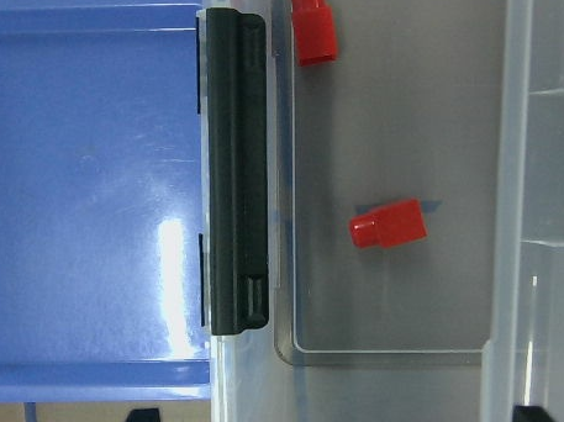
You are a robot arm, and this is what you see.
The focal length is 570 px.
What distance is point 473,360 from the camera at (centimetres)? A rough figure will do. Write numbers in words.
forty-nine centimetres
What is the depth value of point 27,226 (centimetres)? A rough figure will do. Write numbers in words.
fifty centimetres
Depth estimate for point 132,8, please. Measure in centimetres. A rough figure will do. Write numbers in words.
forty-six centimetres
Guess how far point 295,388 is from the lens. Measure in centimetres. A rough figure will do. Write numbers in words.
fifty centimetres
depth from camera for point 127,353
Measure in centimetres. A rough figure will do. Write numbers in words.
fifty centimetres
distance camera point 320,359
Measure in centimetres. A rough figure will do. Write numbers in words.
fifty centimetres
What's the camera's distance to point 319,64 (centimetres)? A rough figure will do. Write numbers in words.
forty-seven centimetres
